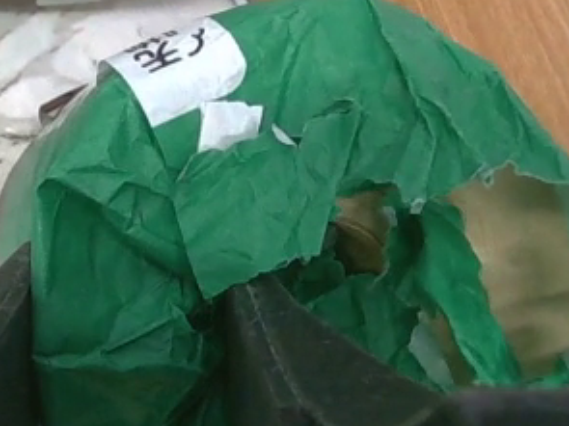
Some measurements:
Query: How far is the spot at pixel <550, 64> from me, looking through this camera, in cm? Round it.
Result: 28 cm from the camera.
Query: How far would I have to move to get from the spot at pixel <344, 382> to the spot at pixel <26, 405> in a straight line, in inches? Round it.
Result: I get 2 in.
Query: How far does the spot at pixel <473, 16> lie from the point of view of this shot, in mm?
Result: Maybe 265 mm.
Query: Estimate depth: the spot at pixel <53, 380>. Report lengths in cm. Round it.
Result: Estimated at 11 cm.
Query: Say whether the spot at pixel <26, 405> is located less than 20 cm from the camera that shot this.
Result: yes
